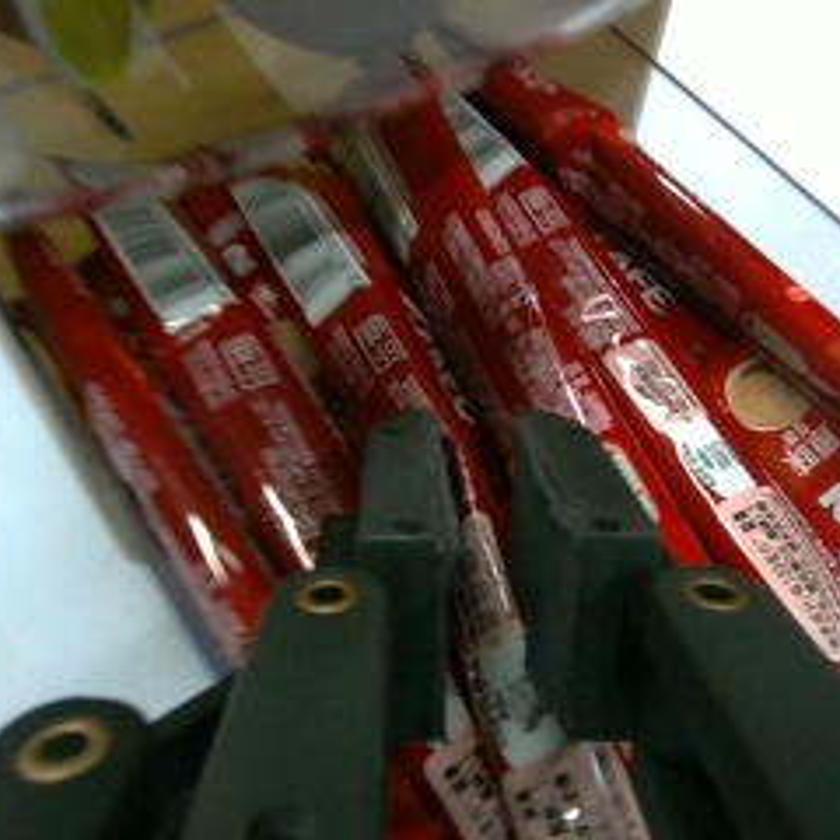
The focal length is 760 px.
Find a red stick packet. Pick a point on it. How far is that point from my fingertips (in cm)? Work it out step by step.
Where the fingertips would meet: at (481, 463), depth ≈ 11.2 cm
Red stick packet: at (565, 127), depth ≈ 14.3 cm
Ahead = object depth - fingertip depth = 14.3 - 11.2 = 3.1 cm
Right of the fingertips ≈ 1.9 cm
Down from the fingertips ≈ -6.2 cm
Total distance = √(ahead² + right² + down²) = √(3.1² + 1.9² + (-6.2)²) = 7.2 cm
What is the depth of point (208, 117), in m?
0.085
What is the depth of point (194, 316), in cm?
11.9
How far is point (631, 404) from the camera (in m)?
0.118
